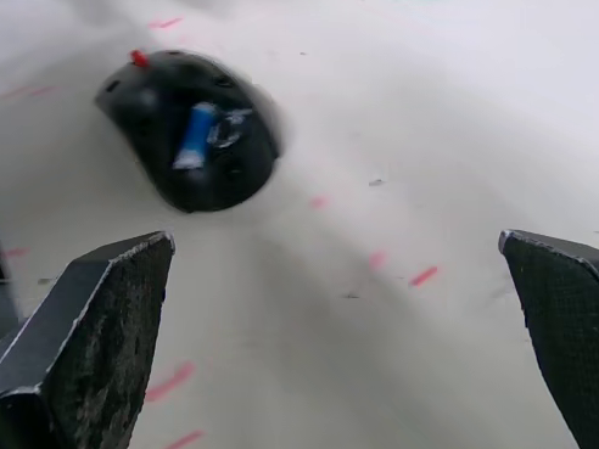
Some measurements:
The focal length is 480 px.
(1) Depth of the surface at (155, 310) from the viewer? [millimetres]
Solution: 91
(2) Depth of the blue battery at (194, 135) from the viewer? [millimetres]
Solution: 197
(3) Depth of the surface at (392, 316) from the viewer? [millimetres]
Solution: 167
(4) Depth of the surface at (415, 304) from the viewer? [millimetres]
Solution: 169
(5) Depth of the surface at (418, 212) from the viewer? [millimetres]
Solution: 192
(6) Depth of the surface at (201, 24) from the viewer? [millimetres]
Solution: 284
